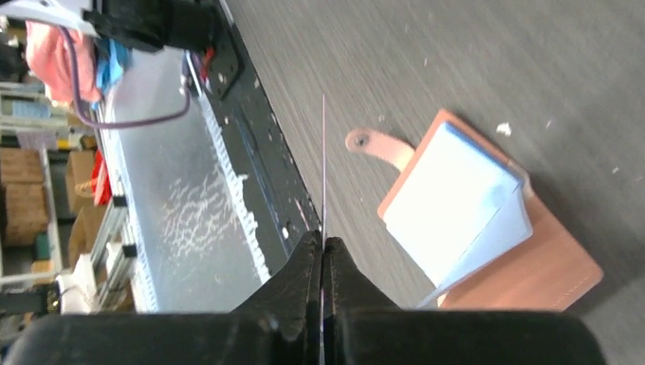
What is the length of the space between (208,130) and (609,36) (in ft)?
1.560

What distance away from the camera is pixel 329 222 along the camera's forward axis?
0.391 metres

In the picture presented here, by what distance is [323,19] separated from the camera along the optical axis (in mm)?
397

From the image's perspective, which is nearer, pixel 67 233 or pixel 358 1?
pixel 358 1

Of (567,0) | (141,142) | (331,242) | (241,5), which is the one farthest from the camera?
(141,142)

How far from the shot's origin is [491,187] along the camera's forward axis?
0.257 meters

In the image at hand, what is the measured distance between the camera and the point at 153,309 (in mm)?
748

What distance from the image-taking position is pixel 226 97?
539 millimetres

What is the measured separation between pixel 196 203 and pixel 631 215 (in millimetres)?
527

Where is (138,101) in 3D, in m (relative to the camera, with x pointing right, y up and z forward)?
(-0.360, 0.157, 0.812)

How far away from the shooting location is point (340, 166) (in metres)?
0.379

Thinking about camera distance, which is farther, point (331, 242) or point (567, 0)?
point (567, 0)

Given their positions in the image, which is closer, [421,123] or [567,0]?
[567,0]

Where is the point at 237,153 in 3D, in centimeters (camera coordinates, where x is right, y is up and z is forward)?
(-10.5, 3.6, 51.5)

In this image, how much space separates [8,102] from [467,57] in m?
5.046

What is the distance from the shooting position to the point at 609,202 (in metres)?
0.218

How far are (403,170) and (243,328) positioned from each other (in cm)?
29.7

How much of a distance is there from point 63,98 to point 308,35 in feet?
2.727

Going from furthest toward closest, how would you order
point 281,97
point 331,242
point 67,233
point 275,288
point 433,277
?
point 67,233
point 281,97
point 433,277
point 331,242
point 275,288

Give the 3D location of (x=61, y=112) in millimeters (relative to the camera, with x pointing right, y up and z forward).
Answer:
(-2715, 728, 4319)

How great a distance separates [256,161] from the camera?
487mm

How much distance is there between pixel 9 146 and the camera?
4.011 meters

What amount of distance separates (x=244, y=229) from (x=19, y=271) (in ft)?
12.952
